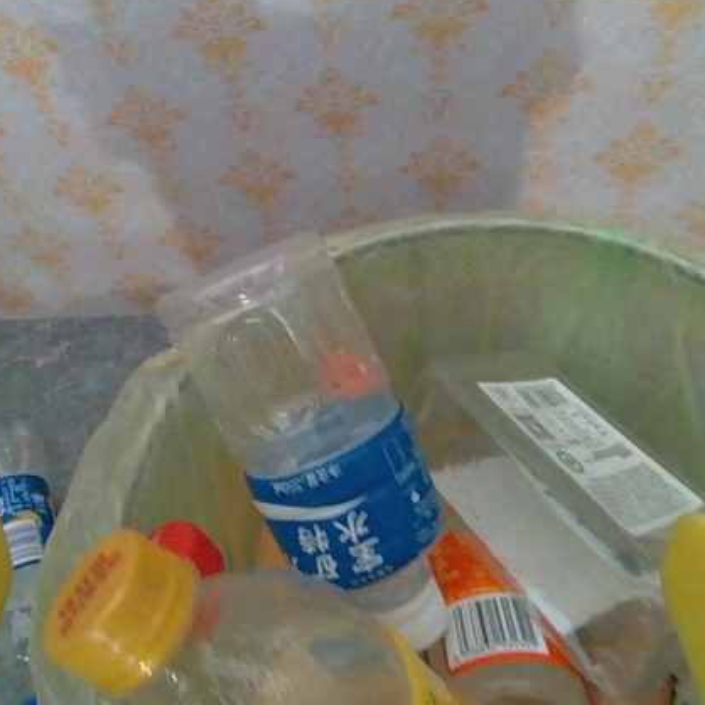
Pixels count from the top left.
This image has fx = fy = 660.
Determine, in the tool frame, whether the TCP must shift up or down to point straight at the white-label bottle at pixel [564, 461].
In the gripper's own frame, the vertical direction toward the white-label bottle at pixel [564, 461] is down.
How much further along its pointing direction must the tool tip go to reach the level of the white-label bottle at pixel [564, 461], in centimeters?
The axial distance from the jaws to the white-label bottle at pixel [564, 461] is 13.6 cm.
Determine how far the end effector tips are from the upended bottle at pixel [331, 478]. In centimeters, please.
The distance separating the upended bottle at pixel [331, 478] from the fingertips is 12.6 cm.
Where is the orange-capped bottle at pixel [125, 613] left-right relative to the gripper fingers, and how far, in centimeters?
Lining my fingers up with the orange-capped bottle at pixel [125, 613] takes a sideways move of 4.5 cm left.
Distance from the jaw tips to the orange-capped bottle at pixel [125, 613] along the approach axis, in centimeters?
The fingertips would draw even with the orange-capped bottle at pixel [125, 613] after a forward move of 2.7 cm.
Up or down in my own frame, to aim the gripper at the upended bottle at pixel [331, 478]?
In gripper coordinates, the vertical direction toward the upended bottle at pixel [331, 478] is down.
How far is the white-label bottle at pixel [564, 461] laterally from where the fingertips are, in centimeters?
Relative to the jaws, the side-to-side position of the white-label bottle at pixel [564, 461] is 9.0 cm right.
